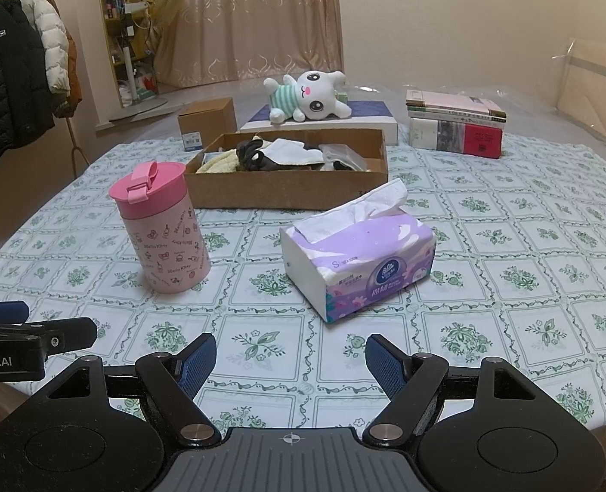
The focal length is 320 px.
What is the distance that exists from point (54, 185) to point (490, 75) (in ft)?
7.605

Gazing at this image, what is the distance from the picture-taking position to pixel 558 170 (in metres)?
0.576

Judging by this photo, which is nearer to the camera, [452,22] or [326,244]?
[326,244]

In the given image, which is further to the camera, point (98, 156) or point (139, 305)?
point (98, 156)

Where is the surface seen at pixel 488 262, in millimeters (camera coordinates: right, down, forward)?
(231, 17, 354)

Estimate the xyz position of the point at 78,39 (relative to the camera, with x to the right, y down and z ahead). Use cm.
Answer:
(-125.4, -121.3, 121.9)

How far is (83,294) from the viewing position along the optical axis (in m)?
0.360

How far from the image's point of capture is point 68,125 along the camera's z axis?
1.332 metres

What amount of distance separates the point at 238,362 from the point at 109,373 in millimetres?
217

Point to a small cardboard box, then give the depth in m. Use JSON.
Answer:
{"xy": [206, 122], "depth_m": 0.741}

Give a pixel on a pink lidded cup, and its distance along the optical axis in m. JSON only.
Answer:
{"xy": [159, 232], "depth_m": 0.318}

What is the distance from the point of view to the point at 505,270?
13.35 inches

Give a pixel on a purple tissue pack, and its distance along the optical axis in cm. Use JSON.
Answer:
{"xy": [361, 262], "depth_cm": 27.9}

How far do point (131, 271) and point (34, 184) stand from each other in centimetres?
137.1

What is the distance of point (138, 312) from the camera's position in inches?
13.24

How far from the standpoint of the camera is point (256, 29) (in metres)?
1.837

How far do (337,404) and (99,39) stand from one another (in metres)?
2.219

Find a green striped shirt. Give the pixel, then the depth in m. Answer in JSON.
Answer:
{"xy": [284, 98], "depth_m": 0.671}

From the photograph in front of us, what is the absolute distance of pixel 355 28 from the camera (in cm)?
122.7

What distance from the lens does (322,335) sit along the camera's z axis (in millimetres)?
295

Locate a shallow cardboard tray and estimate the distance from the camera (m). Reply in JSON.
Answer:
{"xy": [288, 189], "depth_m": 0.465}

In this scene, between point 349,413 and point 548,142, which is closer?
point 349,413
